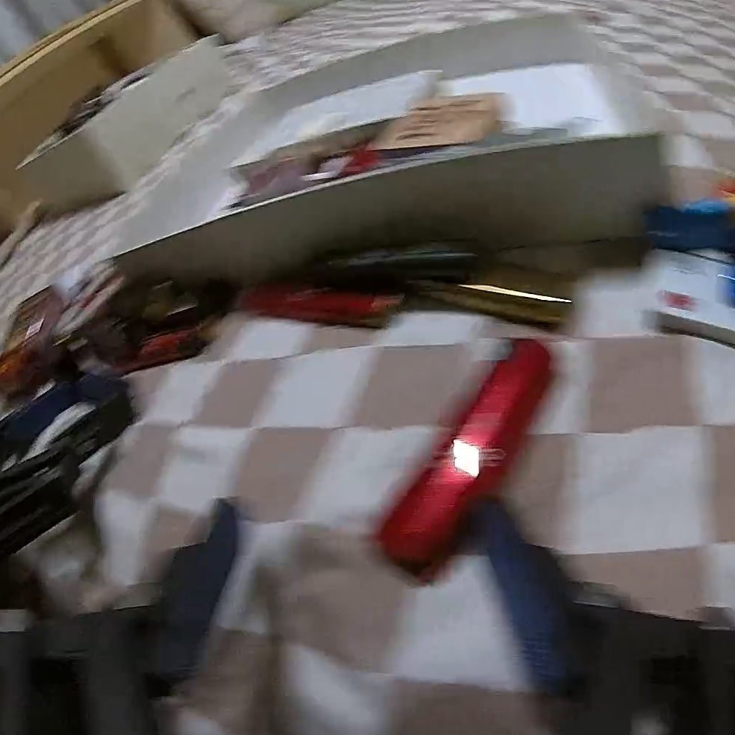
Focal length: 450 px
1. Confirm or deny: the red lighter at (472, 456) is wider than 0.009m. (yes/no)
Yes.
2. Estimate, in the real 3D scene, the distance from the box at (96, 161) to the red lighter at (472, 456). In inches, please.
About 23.9in.
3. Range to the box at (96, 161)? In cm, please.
About 46.7cm.
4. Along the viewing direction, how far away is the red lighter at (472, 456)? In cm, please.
About 11.9cm.
